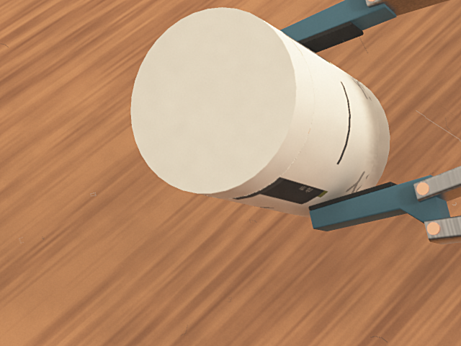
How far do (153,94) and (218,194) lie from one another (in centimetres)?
4.4

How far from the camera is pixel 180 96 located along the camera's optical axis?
0.31 metres

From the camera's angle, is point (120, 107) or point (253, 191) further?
point (120, 107)

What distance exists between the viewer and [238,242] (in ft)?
1.75

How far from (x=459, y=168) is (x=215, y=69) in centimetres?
9.5

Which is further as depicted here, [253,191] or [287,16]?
[287,16]

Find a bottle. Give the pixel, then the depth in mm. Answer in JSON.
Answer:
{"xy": [254, 116], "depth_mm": 297}

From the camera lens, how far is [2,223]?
0.54 meters

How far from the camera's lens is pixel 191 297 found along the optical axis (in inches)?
20.15

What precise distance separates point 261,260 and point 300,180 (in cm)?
21.3

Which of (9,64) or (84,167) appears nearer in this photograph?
(84,167)

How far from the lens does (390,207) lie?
0.34 m

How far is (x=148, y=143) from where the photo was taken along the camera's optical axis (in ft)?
1.03

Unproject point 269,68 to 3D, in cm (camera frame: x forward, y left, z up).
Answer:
(29.7, -1.3, 3.4)

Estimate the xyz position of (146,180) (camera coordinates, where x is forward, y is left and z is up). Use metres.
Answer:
(0.561, 0.052, -0.005)

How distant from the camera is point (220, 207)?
21.64 inches

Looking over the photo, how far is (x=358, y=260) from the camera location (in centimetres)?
52.8
